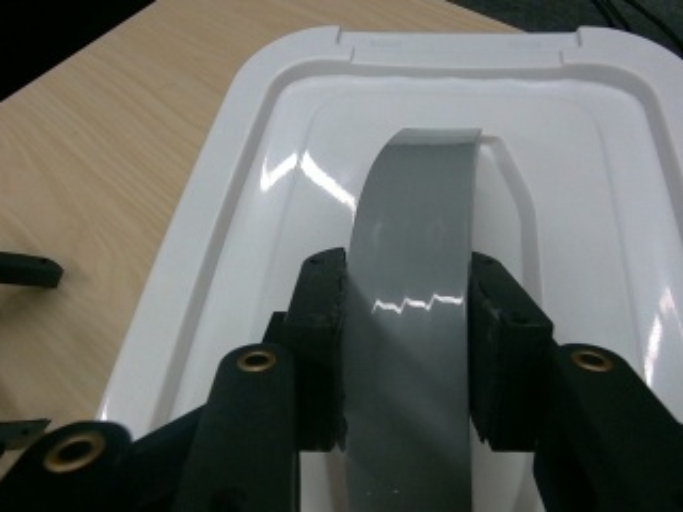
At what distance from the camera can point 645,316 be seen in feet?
0.388

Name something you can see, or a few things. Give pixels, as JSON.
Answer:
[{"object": "white lid", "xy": [652, 214]}, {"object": "grey handle", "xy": [415, 265]}]

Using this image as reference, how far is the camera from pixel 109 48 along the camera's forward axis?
1.410 ft

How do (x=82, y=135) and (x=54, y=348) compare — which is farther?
(x=82, y=135)

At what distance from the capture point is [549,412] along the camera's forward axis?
69mm

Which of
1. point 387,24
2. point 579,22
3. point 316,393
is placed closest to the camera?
point 316,393

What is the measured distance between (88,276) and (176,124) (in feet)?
0.446

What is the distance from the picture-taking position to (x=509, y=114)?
0.551ft

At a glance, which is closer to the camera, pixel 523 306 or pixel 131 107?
pixel 523 306

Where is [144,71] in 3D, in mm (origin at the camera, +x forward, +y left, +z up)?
(406, 171, 160)

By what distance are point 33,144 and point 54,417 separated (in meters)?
0.232

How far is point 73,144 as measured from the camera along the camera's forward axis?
0.373 meters

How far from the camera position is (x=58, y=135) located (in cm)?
38.0

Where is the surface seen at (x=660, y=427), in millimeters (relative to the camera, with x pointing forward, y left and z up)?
(54, -38, -21)

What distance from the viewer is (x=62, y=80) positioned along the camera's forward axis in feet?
1.361

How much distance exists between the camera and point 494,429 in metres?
0.076

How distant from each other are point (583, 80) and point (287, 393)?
0.597 ft

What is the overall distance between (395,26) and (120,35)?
25.7cm
